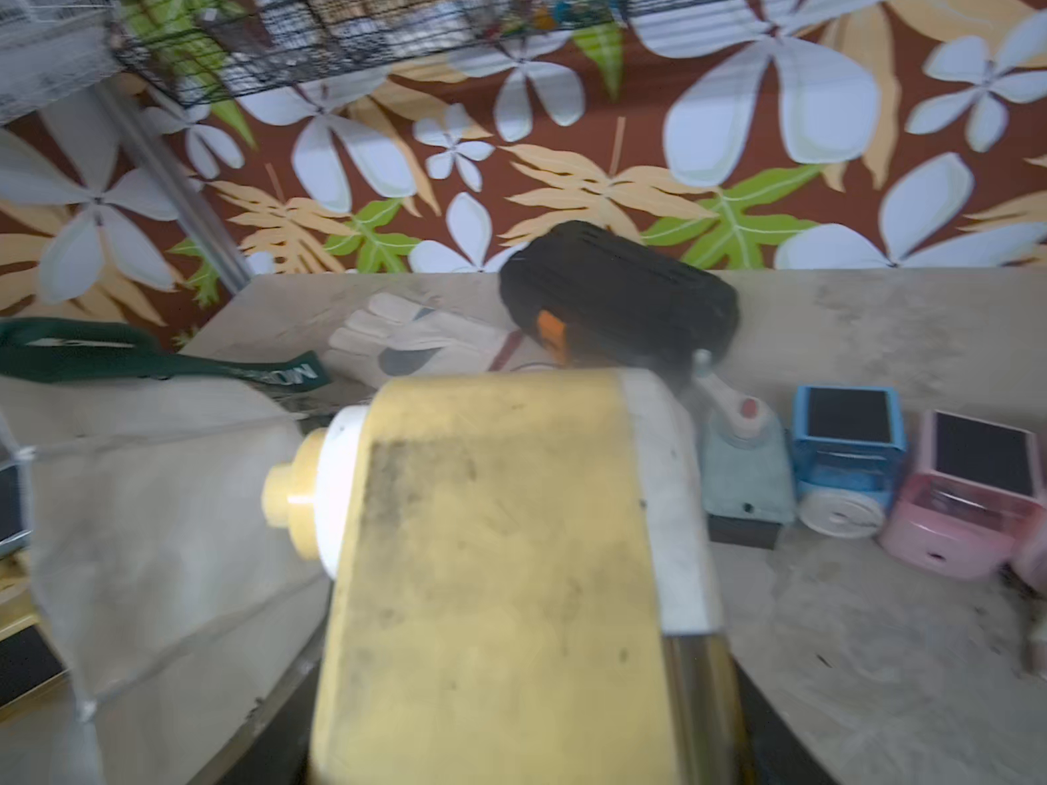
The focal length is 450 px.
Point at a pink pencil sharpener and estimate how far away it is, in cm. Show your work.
Pixel: (970, 497)
Edges: (943, 574), (997, 423)
Span in pixels = sqrt((997 - 943)**2 + (574 - 423)**2) = 160 px
Actual span ~ 9.1 cm
Distance from the camera = focal length * actual span / span in pixels = 450 * 9.1 / 160 = 25.6 cm
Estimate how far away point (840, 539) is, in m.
0.315
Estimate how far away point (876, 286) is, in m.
0.460
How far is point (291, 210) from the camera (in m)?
0.691
